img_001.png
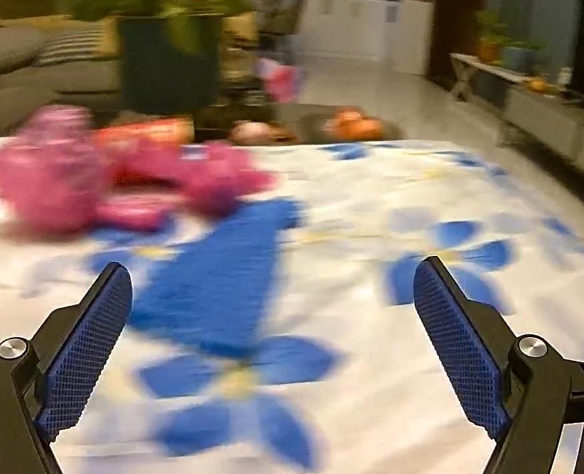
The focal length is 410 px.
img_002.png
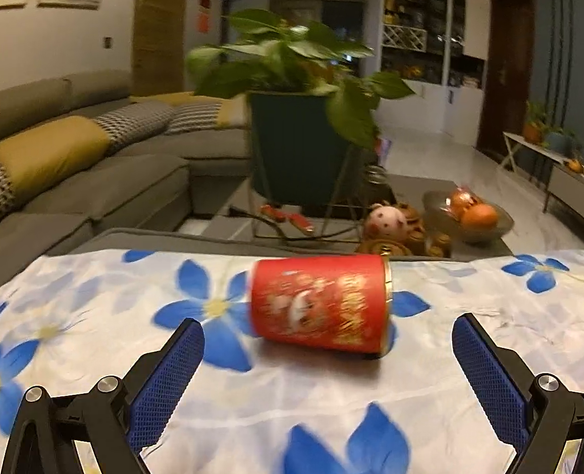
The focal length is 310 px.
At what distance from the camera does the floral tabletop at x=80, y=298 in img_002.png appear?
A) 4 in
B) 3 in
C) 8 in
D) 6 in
C)
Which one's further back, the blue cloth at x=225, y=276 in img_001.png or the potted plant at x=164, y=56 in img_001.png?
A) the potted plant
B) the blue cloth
A)
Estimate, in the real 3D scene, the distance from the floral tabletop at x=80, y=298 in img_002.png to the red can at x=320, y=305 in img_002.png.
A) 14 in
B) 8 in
B)
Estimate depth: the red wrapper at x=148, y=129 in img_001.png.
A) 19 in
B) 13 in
B)
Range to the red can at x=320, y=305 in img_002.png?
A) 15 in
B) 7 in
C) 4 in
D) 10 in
B)
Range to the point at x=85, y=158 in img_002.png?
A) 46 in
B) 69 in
A)
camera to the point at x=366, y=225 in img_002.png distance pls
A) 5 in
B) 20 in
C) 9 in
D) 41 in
B)
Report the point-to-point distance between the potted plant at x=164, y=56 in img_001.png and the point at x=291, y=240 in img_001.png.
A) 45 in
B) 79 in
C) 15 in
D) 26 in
C)
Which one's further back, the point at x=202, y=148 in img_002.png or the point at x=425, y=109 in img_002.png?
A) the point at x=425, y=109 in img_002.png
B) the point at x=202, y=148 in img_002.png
A)
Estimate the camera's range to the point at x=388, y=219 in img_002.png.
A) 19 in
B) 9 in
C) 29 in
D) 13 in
A)
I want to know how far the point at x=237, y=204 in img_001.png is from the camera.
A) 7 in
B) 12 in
B)
